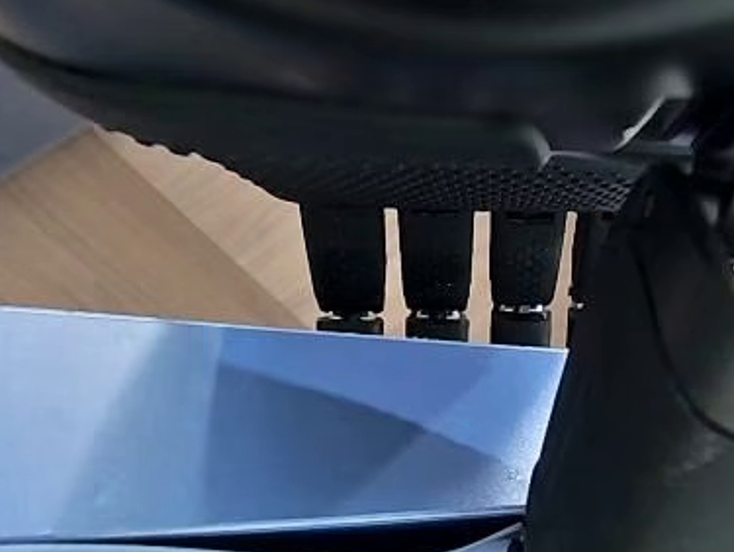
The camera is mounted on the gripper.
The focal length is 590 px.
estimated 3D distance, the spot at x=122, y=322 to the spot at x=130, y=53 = 7.5 cm
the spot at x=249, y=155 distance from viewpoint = 7.3 cm
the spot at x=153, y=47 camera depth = 6.0 cm
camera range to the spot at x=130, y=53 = 6.1 cm
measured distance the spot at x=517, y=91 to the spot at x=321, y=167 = 4.2 cm
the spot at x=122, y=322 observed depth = 12.5 cm
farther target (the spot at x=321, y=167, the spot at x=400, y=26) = the spot at x=321, y=167
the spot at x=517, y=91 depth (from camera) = 5.5 cm
